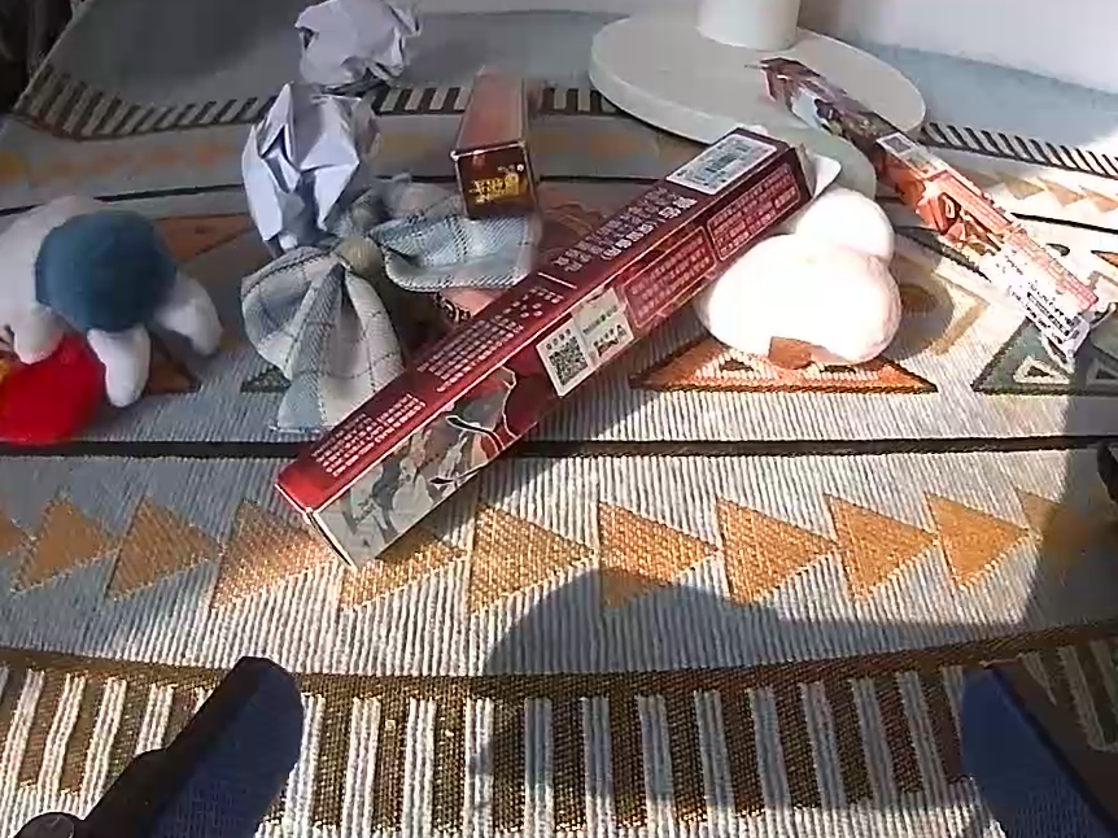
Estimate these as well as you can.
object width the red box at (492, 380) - 2.6 centimetres
